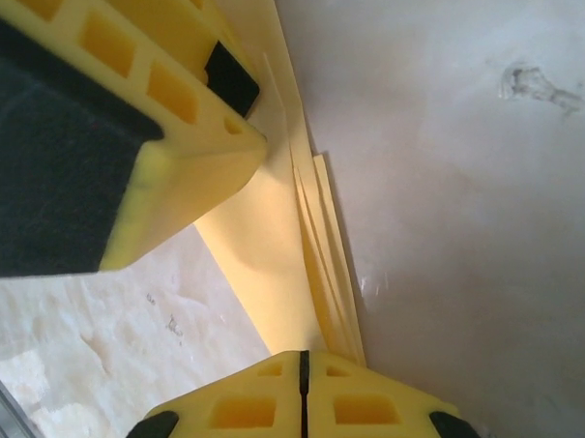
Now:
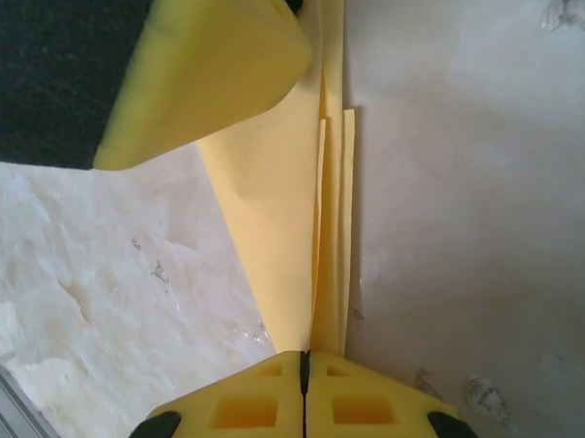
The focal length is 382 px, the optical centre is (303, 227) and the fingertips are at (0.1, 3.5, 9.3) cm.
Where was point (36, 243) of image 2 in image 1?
[59, 298]
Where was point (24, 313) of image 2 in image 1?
[49, 367]
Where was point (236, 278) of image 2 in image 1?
[244, 331]
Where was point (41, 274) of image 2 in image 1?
[64, 328]
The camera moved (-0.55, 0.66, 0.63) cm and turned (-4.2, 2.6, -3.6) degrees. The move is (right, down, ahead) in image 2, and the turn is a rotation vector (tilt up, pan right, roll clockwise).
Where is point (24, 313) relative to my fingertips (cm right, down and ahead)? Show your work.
In image 1: (49, 367)
Lens distortion: small
With the camera's turn undone = (49, 367) rotated by (4.2, -2.6, 3.6) degrees = (22, 323)
Parallax in y = 323 − 313 = 10 px
Pixels from centre = 323 − 227 = 96 px
Depth = (focal length × move down − pixels from centre × move ahead) / parallax = (382 × 0.66 − 96 × 0.63) / 10 = (252.12 − 60.48) / 10 = 191.64 / 10 = 19.2 cm
Right of the camera ≈ -14.3 cm
Down from the camera ≈ 4.4 cm
Offset = (right, down, depth) − fingertips = (-14.3, 4.4, 19.2) − (0.1, 3.5, 9.3) = (-14.4, 0.9, 9.9) cm
Would closing now pinch that exact spot? no
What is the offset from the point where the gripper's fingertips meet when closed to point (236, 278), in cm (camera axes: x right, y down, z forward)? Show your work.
In image 1: (244, 331)
Lens distortion: small
With the camera's turn undone = (244, 331) rotated by (4.2, -2.6, 3.6) degrees = (222, 298)
Parallax in y = 298 − 278 = 20 px
Pixels from centre = 298 − 227 = 71 px
Depth = (focal length × move down − pixels from centre × move ahead) / parallax = (382 × 0.66 − 71 × 0.63) / 20 = (252.12 − 44.73) / 20 = 207.39 / 20 = 10.4 cm
Right of the camera = (x − centre x) × depth / focal length = (236 − 303) × 10.4 / 382 = -1.8 cm
Down from the camera = (y − centre y) × depth / focal length = (278 − 227) × 10.4 / 382 = 1.4 cm
Offset = (right, down, depth) − fingertips = (-1.8, 1.4, 10.4) − (0.1, 3.5, 9.3) = (-1.9, -2.1, 1.1) cm
Would closing now pinch that exact spot? no
